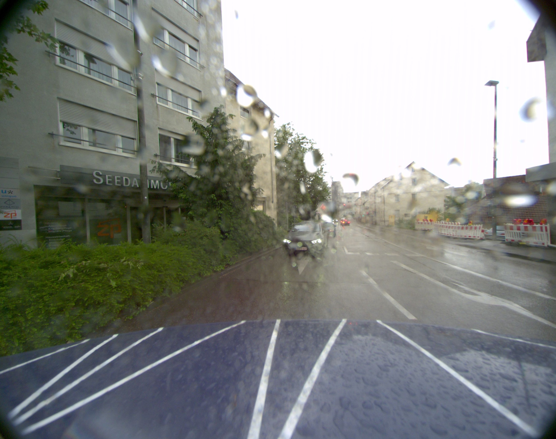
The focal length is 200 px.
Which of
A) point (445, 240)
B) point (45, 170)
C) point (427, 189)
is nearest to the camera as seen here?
point (45, 170)

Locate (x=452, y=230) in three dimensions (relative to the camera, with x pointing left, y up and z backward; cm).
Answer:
(-1438, -77, -1620)

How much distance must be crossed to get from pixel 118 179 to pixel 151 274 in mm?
6060

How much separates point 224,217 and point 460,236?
1814 cm

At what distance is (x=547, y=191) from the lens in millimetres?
9121

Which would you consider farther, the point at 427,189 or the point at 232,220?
the point at 427,189

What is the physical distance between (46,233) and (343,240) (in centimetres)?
1672

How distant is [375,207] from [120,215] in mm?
50021

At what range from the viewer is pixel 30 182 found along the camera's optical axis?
601cm

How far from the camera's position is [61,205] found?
1234cm

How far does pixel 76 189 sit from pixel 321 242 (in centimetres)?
943

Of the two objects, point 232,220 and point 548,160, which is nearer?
point 232,220

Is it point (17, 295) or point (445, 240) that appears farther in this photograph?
point (445, 240)

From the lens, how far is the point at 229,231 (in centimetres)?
665

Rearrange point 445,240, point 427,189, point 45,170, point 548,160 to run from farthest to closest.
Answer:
point 427,189
point 445,240
point 548,160
point 45,170

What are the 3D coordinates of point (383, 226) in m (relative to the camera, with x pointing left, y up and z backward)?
(-18.85, -0.89, -35.31)

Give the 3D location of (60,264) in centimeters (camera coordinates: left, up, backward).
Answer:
(344, -67, -307)

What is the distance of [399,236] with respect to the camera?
36.8 m

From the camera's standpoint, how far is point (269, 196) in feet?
58.6

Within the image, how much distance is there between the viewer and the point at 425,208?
35412 mm

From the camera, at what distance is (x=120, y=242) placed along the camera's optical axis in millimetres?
9899

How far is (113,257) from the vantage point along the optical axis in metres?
3.55

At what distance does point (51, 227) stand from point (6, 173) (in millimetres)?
3309
